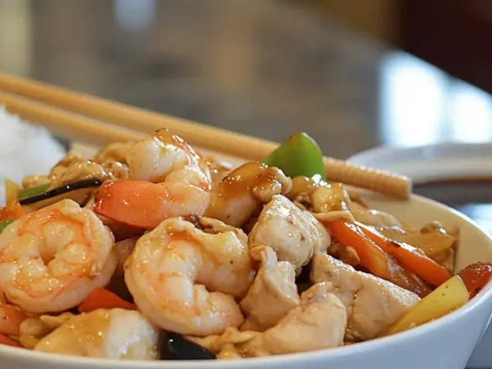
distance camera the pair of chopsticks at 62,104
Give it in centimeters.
About 60.7 centimetres

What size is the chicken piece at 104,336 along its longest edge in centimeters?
About 2.8 centimetres

